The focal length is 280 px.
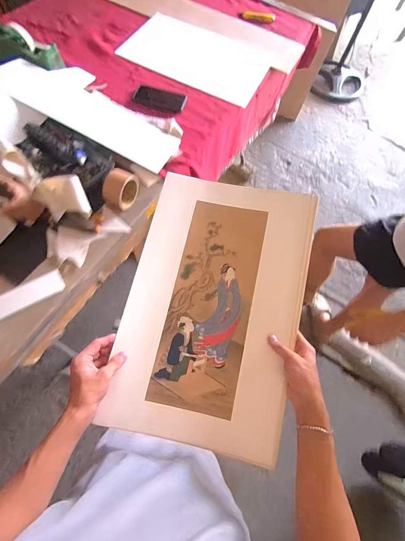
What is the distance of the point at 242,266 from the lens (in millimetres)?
549

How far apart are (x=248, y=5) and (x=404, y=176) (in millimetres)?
1619

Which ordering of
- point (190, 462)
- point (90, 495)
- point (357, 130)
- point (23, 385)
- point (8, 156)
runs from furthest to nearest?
point (357, 130)
point (23, 385)
point (8, 156)
point (190, 462)
point (90, 495)

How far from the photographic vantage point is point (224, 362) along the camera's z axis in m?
0.502

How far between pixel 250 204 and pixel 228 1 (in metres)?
1.200

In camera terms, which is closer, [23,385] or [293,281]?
[293,281]

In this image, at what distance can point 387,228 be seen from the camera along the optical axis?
770 millimetres

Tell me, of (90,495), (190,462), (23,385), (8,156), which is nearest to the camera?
(90,495)

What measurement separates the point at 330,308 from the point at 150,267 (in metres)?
1.273

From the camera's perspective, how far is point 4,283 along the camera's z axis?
699mm

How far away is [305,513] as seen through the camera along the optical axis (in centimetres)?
37.3

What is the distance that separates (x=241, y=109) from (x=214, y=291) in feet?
2.445

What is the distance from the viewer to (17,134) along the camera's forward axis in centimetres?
72.0

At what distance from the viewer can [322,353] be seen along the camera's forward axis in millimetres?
1484

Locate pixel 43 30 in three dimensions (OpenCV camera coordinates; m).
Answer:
(-0.583, -0.880, 1.026)

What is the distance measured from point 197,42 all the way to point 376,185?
1.622m

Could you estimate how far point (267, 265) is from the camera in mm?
543

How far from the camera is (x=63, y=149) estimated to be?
0.720 meters

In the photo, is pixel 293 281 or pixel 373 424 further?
pixel 373 424

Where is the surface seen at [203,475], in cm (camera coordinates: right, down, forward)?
(0.1, 32.2, 44.0)

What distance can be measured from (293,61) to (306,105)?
4.529 feet

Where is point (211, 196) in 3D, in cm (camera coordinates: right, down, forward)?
(1.9, -15.8, 59.6)

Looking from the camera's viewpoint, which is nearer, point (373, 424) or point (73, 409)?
point (73, 409)
